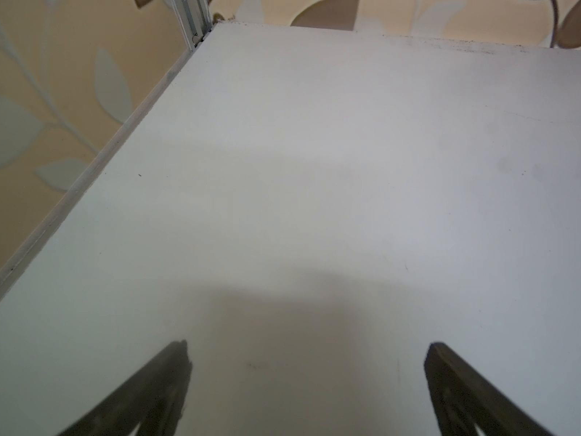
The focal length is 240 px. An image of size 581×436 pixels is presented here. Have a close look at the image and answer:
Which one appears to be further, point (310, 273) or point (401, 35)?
point (401, 35)

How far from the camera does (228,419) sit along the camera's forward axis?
0.407ft

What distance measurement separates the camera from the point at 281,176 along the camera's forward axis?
0.202 meters

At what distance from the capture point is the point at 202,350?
14.1cm

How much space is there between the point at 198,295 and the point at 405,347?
0.415 ft

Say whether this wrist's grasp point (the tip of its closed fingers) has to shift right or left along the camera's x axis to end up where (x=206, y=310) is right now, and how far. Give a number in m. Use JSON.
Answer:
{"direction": "left", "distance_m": 0.057}

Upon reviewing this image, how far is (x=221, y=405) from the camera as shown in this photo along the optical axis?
0.127 meters

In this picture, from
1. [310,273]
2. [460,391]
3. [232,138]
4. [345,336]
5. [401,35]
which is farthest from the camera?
[401,35]

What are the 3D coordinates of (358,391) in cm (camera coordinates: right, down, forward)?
(3.6, 8.5, 12.5)

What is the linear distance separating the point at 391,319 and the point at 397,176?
0.352 feet

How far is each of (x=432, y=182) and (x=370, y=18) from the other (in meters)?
0.278

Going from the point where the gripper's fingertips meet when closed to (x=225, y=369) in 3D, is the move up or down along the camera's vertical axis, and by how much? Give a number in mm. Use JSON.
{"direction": "down", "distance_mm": 27}

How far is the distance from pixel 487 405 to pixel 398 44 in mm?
362

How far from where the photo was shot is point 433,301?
144 millimetres

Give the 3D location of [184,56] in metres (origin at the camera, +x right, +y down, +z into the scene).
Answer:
(-0.161, -0.232, 0.386)

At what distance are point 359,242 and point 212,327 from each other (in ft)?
0.345

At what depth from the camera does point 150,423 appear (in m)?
0.083

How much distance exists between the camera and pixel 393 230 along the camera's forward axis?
0.170m

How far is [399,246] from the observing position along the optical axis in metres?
0.164

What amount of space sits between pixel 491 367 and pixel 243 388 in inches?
5.26

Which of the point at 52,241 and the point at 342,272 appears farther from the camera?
the point at 52,241

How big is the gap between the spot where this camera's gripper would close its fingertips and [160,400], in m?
0.051

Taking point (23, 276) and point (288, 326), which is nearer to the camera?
point (288, 326)

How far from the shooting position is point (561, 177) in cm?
18.4

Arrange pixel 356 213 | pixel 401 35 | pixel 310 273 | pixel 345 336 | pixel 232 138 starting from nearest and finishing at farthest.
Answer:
pixel 345 336, pixel 310 273, pixel 356 213, pixel 232 138, pixel 401 35

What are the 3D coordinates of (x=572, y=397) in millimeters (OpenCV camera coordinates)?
(146, 87, 115)

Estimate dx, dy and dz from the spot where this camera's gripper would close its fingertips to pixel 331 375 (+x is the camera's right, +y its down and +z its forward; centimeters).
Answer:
(1.6, 2.9, 3.4)
